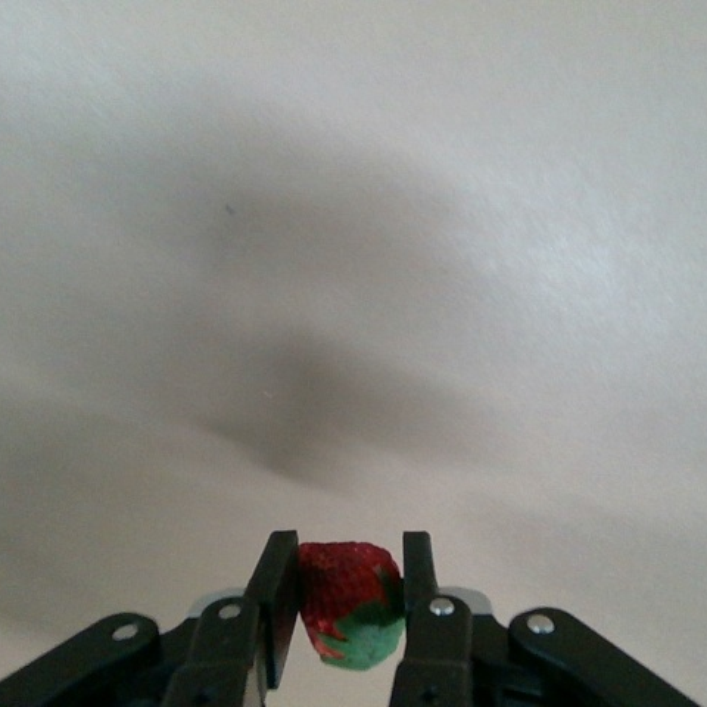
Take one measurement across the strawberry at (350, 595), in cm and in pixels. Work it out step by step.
Real size ≈ 3.1 cm
Opposite edges: (348, 543), (354, 669)
Size in pixels = sqrt((354 - 348)^2 + (669 - 543)^2) = 126 px
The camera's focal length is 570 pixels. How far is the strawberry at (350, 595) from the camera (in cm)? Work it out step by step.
Depth = focal length * real size / size in pixels = 570 * 3.1 / 126 = 14.0 cm
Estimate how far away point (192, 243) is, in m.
0.233
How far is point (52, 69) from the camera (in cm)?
22.1
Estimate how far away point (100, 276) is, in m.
0.238
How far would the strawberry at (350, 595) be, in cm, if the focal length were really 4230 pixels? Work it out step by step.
Depth = focal length * real size / size in pixels = 4230 * 3.1 / 126 = 104.1 cm
